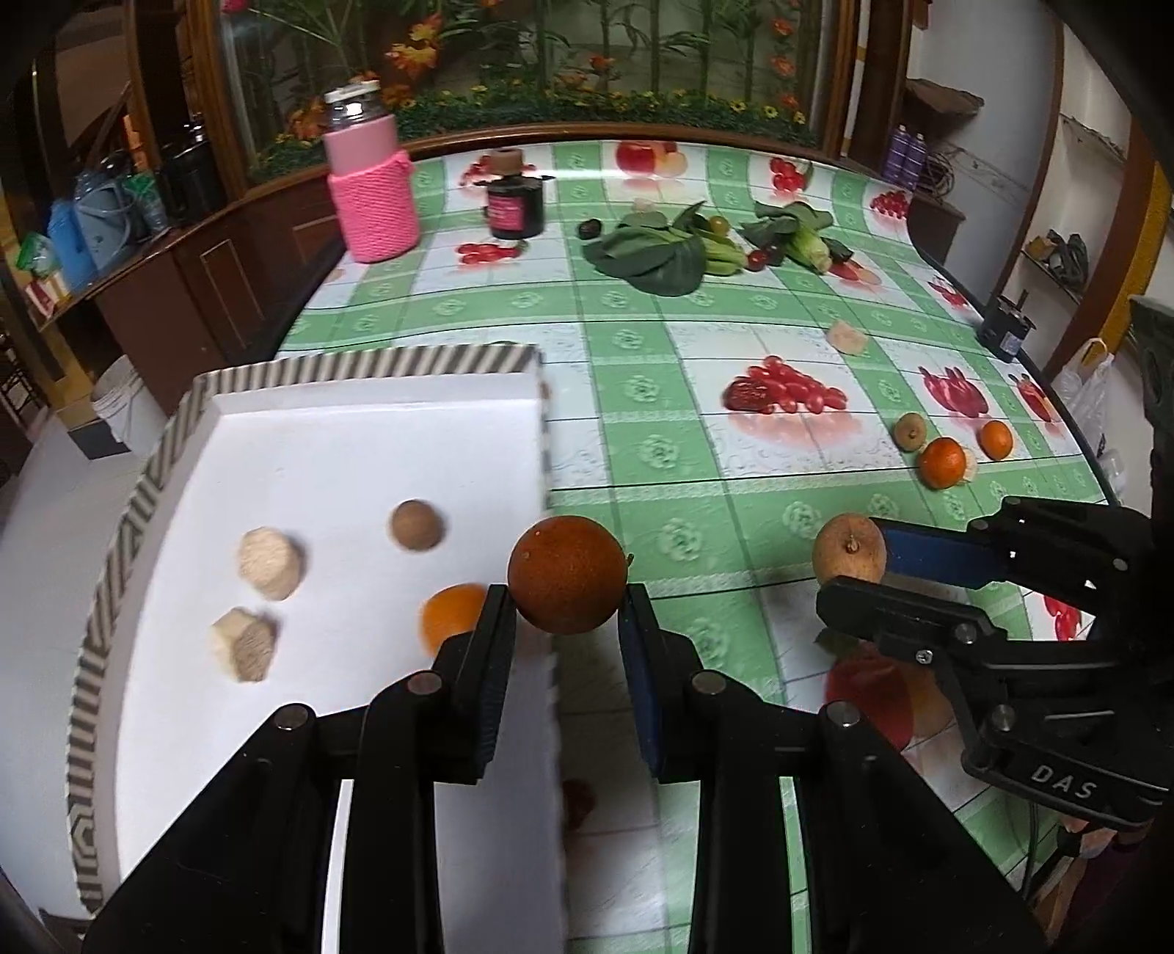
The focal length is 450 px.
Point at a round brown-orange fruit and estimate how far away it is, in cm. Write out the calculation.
Pixel: (566, 572)
Opposite edges: (551, 632), (582, 517)
Apparent size = √((582 - 551)² + (632 - 517)²) = 119 px
True size ≈ 3.0 cm
Depth = focal length × true size / apparent size = 450 × 3.0 / 119 = 11.3 cm
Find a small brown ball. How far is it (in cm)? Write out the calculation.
Pixel: (417, 525)
Opposite edges: (396, 507), (436, 546)
Apparent size = √((436 - 396)² + (546 - 507)²) = 56 px
True size ≈ 2.4 cm
Depth = focal length × true size / apparent size = 450 × 2.4 / 56 = 19.3 cm
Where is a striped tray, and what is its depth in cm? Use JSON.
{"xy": [345, 363], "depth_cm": 22.5}
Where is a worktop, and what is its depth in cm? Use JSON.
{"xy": [660, 411], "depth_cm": 25.0}
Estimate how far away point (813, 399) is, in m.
0.257
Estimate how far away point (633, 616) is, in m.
0.104
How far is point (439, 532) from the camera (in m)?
0.190
